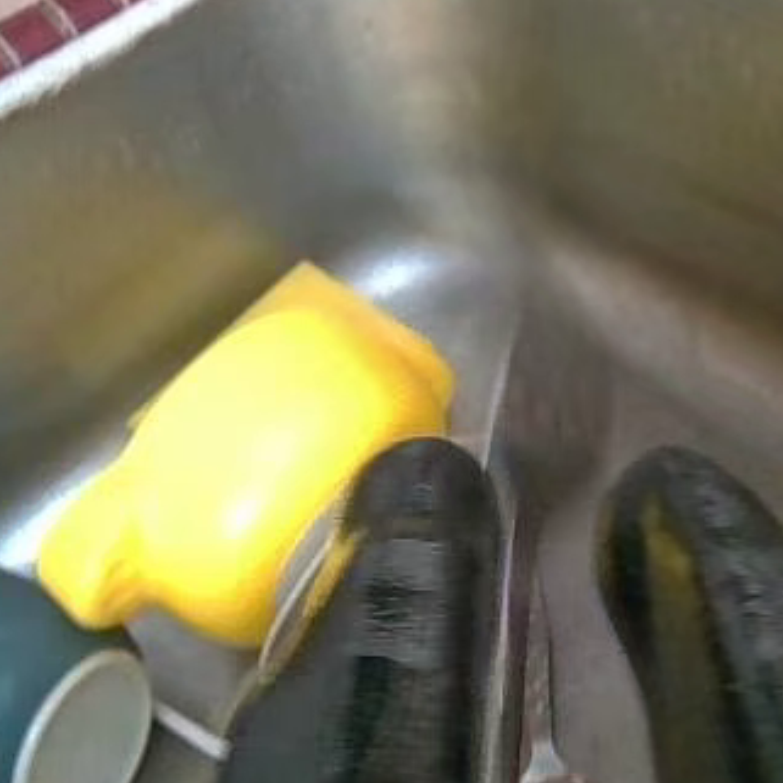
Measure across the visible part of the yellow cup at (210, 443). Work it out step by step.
Actual size ≈ 5.5 cm
Endpoints: (156, 395), (309, 532)
Size in pixels = √((309 − 156)² + (532 − 395)²) = 205 px
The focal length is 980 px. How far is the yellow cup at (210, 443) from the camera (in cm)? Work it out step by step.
Distance = focal length × actual size ÷ size in pixels = 980 × 5.5 ÷ 205 = 26.3 cm
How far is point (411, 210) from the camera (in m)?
0.384
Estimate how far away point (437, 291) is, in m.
0.396
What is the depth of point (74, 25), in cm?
28.8
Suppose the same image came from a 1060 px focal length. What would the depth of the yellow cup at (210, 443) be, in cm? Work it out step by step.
Distance = focal length × actual size ÷ size in pixels = 1060 × 5.5 ÷ 205 = 28.4 cm
